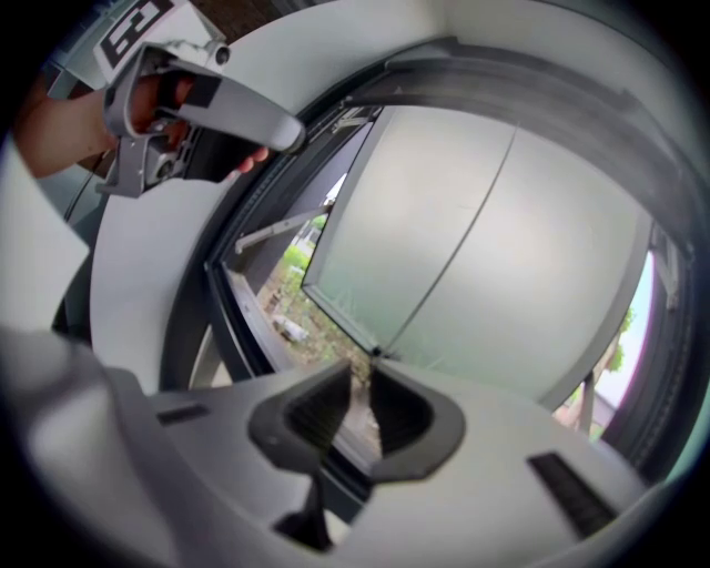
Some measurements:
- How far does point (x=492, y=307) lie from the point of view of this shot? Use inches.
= 12.3
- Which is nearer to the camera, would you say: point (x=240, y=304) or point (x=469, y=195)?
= point (x=240, y=304)
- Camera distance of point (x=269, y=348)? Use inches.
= 8.8
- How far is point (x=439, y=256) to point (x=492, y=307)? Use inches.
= 6.7
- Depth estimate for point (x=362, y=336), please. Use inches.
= 18.8
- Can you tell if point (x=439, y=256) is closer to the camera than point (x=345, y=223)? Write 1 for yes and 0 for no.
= 1
